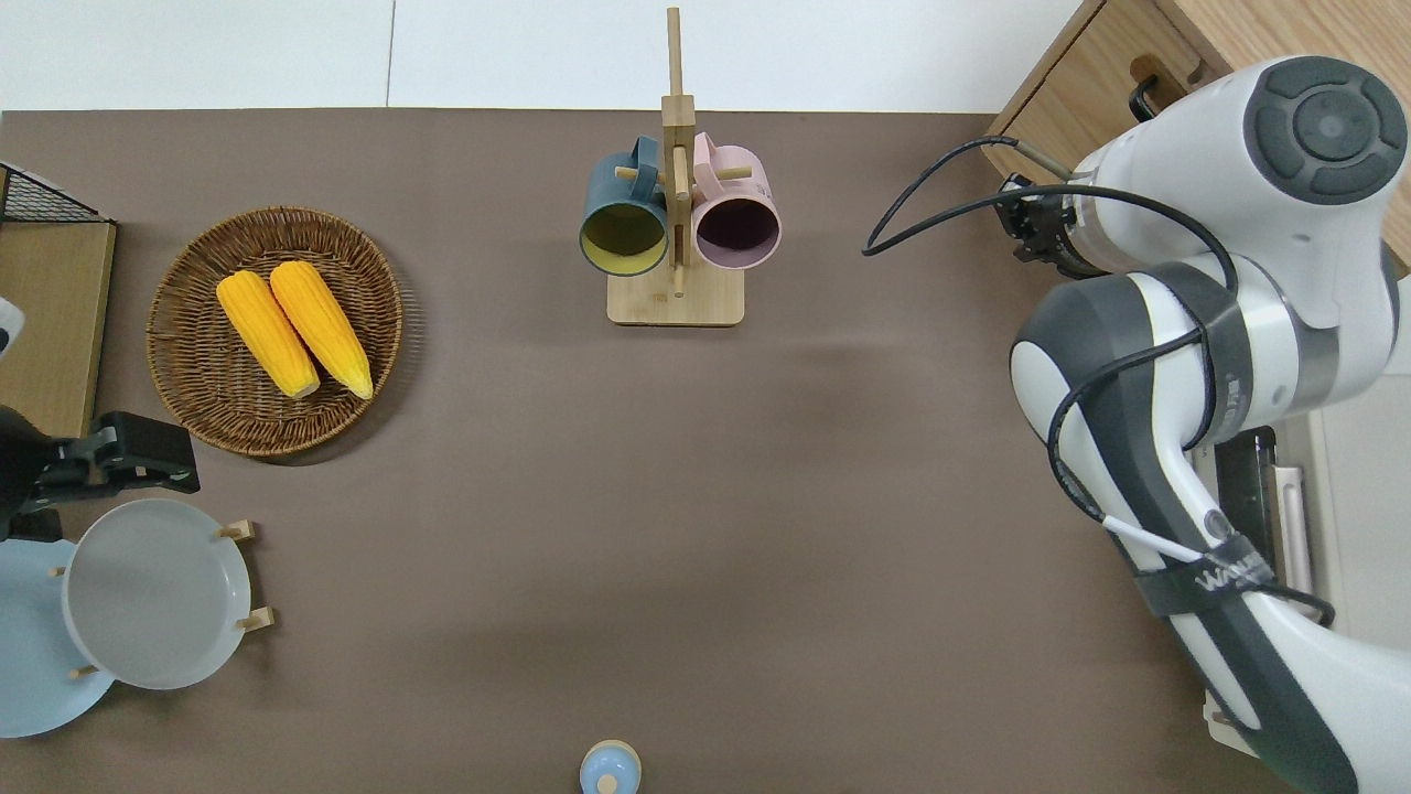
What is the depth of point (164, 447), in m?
0.452
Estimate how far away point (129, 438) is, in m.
0.428
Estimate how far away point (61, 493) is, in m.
0.427
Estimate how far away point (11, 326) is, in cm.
35.7
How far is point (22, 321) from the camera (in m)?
0.361
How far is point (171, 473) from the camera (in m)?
0.482
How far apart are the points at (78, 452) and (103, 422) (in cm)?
2.0
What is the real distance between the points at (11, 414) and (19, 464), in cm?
3.1
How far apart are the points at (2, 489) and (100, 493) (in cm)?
6.5
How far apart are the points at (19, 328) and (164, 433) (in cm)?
11.3
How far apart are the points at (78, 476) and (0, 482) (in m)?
0.051
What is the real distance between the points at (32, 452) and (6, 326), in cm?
7.9
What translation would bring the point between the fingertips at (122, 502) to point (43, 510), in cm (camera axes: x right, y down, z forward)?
-4.2, 0.3, -1.3
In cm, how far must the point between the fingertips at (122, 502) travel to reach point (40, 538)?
4.7
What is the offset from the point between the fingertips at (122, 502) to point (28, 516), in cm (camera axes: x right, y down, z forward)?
-4.0, 0.5, -2.7
